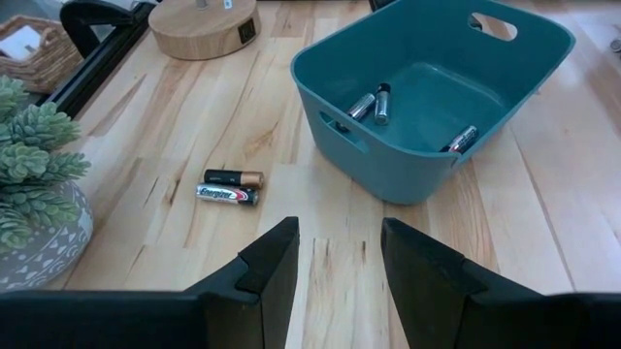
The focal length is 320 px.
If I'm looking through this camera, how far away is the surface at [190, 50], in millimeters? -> About 375 mm from the camera.
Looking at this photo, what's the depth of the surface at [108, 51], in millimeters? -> Approximately 377 mm.
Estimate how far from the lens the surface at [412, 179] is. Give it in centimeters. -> Roughly 20.5 cm.
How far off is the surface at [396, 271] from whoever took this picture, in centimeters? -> Maybe 9.0 cm.
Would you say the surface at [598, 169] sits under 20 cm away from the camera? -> no
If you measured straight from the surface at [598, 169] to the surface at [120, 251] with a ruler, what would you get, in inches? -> They're about 15.3 in apart.
